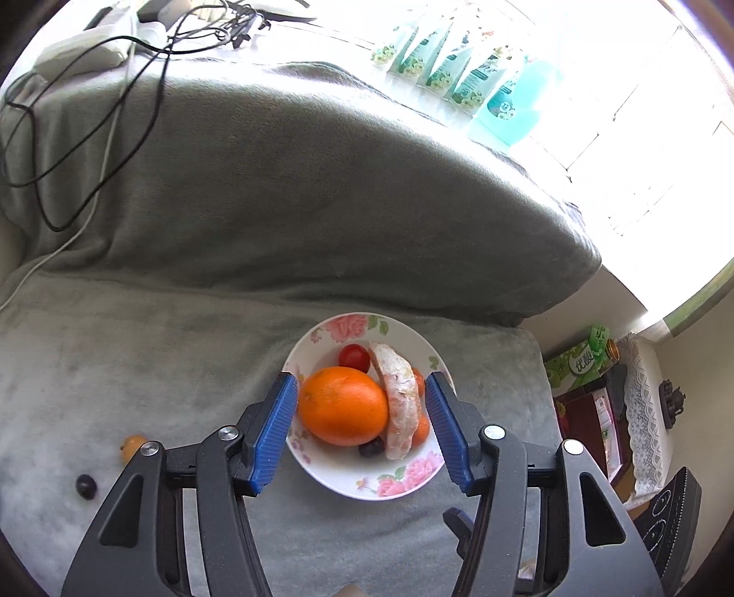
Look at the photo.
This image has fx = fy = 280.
> What distance is there between the spot at (466, 379) and the spot at (302, 398)?
[1] 105 millimetres [2] 220 millimetres
2
> From where this photo was taken, how far away is the spot at (302, 398)?
[1] 97 millimetres [2] 839 millimetres [3] 409 millimetres [4] 200 millimetres
4
> The spot at (513, 114) from the spot at (417, 516), distance?
[1] 2456 millimetres [2] 662 millimetres [3] 4730 millimetres [4] 1275 millimetres
2
> distance from camera to the spot at (513, 114)?
[1] 406 millimetres [2] 49 millimetres [3] 99 millimetres [4] 200 millimetres
1
